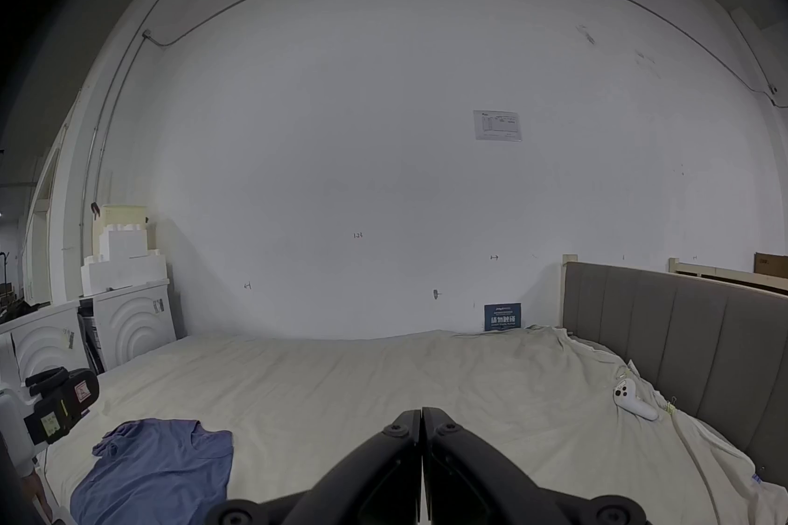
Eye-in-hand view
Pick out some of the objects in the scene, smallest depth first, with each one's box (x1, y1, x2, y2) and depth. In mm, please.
white game controller: [614, 378, 659, 421]; 462 mm
white paper notice: [474, 111, 522, 141]; 1059 mm
dark blue sign: [484, 303, 521, 331]; 1205 mm

